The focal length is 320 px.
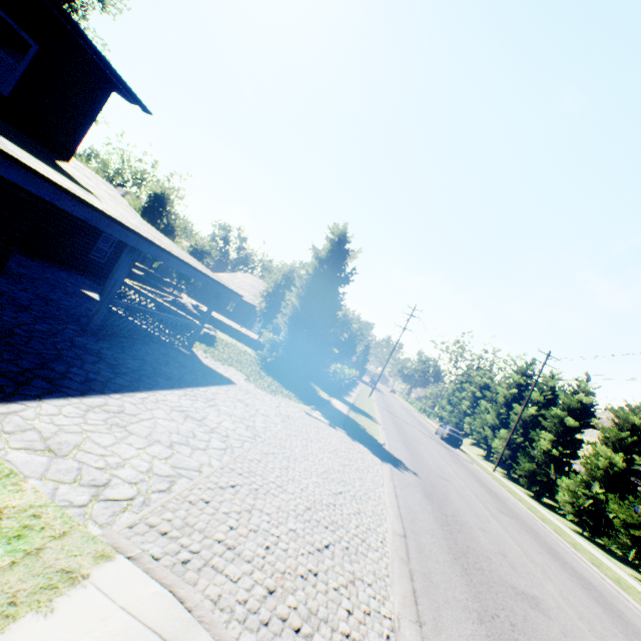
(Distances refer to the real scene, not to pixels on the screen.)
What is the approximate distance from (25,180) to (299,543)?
7.15m

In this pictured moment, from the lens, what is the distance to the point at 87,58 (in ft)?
31.2

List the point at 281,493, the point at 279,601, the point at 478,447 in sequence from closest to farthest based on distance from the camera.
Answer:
the point at 279,601, the point at 281,493, the point at 478,447

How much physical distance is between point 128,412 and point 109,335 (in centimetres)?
466

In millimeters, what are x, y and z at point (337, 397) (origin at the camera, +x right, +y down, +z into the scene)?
(1142, 5293, 22141)

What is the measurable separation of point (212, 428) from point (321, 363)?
12.7 metres

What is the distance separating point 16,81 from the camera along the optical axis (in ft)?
27.5

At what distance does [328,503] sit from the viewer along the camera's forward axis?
19.8 ft

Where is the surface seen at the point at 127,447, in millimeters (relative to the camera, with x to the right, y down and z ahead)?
(-2801, 1841, 4656)

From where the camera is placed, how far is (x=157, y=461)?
15.4 feet

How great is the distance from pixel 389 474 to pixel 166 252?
9.49 meters

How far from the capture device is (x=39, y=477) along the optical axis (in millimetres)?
3375

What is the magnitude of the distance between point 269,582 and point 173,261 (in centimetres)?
826

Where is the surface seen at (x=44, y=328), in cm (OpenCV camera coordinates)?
(-635, 17, 738)

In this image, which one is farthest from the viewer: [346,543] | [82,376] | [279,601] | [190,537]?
[82,376]

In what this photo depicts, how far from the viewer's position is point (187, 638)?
2506mm

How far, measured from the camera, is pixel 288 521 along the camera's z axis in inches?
189

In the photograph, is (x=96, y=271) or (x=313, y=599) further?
(x=96, y=271)

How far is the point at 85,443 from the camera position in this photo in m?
4.27

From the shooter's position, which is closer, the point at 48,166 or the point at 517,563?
the point at 48,166

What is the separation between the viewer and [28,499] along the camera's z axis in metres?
3.09

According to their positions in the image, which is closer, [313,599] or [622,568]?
[313,599]

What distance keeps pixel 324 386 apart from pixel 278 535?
19350 mm
